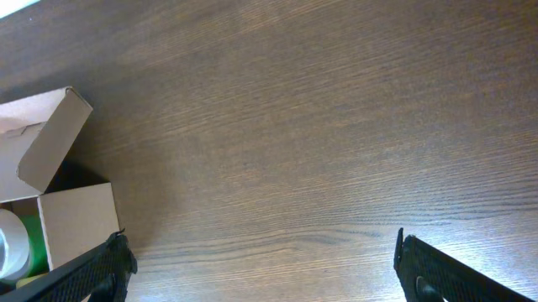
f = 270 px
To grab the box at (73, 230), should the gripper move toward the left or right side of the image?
left

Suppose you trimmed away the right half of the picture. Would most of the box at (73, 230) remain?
yes

